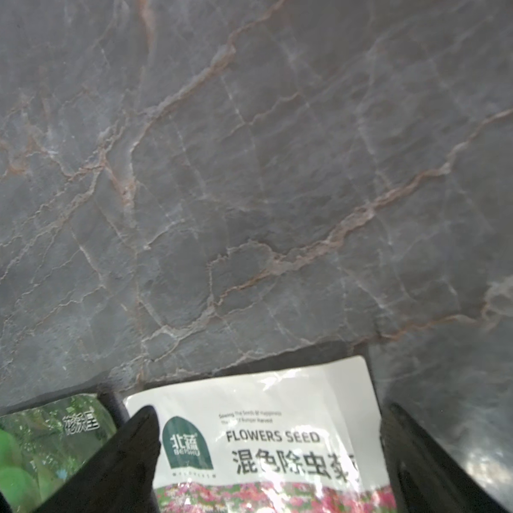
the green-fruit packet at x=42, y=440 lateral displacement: Left 0.134 metres.
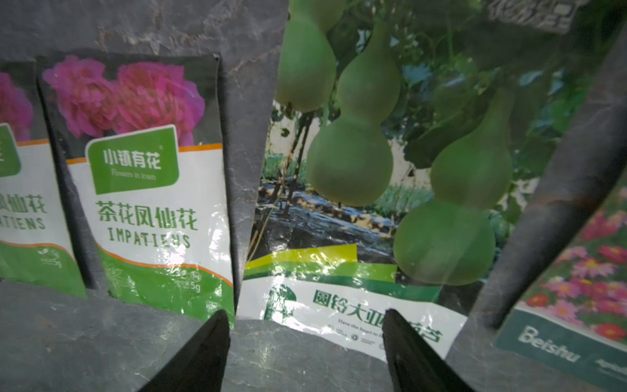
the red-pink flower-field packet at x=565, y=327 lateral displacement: Right 0.123 metres.
